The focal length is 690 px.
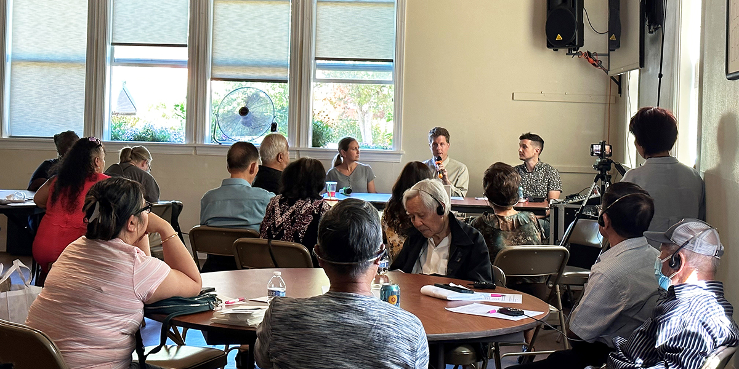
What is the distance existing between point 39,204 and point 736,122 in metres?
4.32

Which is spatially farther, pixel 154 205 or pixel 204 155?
pixel 204 155

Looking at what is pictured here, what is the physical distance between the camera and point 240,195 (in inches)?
173

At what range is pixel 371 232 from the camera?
1.77 m

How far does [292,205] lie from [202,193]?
3.93 meters

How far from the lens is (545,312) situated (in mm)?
2508

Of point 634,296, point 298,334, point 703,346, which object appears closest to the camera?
point 298,334

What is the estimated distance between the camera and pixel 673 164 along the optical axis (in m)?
3.57

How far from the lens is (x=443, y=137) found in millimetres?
6906

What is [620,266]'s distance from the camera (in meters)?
2.52

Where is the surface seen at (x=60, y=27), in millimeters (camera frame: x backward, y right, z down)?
(-7816, -3490, -1768)

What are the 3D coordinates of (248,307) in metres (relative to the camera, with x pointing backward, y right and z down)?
(-2.46, -0.43, 0.44)

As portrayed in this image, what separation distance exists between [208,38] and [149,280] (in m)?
5.77

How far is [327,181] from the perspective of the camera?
689 centimetres

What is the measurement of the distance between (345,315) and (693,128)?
3.92 m

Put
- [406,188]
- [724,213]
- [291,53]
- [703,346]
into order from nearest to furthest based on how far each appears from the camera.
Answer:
1. [703,346]
2. [724,213]
3. [406,188]
4. [291,53]

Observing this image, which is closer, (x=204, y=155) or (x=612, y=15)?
(x=612, y=15)

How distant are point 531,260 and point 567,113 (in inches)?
154

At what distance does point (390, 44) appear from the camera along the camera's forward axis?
7.52 metres

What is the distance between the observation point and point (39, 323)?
7.45 feet

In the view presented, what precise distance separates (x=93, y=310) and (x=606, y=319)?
5.79 feet

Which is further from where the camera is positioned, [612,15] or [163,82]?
[163,82]

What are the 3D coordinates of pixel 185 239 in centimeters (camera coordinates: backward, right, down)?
(-769, -204, 61)
